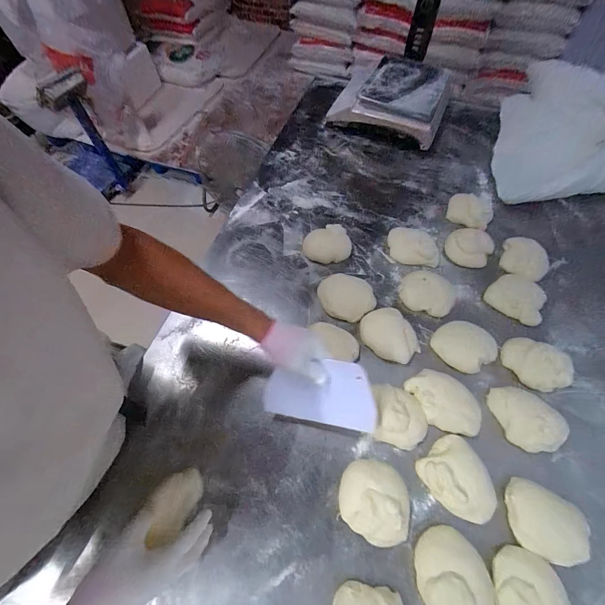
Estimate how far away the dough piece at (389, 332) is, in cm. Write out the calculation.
Endpoints: (364, 316), (409, 362)
Actual size ≈ 13.2 cm
Size in pixels = sqrt((409 - 364)^2 + (362 - 316)^2) = 64 px
Focal length ≈ 290 px
Depth = focal length * actual size / size in pixels = 290 * 13.2 / 64 = 59.8 cm
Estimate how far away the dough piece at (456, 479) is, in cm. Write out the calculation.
Endpoints: (432, 446), (489, 520)
Actual size ≈ 15.8 cm
Size in pixels = sqrt((489 - 432)^2 + (520 - 446)^2) = 93 px
Depth = focal length * actual size / size in pixels = 290 * 15.8 / 93 = 49.3 cm
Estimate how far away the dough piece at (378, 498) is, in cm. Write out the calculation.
Endpoints: (374, 459), (374, 546)
Actual size ≈ 14.0 cm
Size in pixels = 546 - 459 = 87 px
Depth = focal length * actual size / size in pixels = 290 * 14.0 / 87 = 46.7 cm
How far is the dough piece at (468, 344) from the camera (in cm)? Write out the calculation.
Endpoints: (431, 347), (497, 347)
Actual size ≈ 13.7 cm
Size in pixels = 497 - 431 = 66 px
Depth = focal length * actual size / size in pixels = 290 * 13.7 / 66 = 60.2 cm
